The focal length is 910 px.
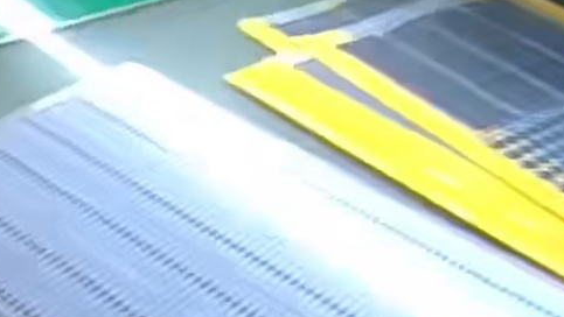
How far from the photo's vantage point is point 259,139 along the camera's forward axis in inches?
36.07

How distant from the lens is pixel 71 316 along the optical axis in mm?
671

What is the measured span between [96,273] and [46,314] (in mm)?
60

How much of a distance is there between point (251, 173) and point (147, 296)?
208 millimetres

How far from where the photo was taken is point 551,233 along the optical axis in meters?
0.768

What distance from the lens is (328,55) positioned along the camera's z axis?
101.9 cm

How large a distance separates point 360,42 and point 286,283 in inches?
15.99

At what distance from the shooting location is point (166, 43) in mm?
1122

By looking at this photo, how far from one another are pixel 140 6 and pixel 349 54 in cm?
28.1

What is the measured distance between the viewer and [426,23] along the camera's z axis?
1.044m

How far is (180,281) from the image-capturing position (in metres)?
0.714

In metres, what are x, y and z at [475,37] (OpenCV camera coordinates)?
(0.219, -0.136, 1.024)

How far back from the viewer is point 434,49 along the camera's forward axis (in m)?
1.034

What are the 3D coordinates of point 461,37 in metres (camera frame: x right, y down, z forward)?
(0.204, -0.137, 1.030)

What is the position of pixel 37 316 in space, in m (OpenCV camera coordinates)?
(-0.177, 0.115, 0.670)

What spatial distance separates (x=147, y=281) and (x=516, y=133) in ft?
1.309

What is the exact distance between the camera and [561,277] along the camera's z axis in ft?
2.436

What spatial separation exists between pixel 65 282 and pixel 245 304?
141 millimetres
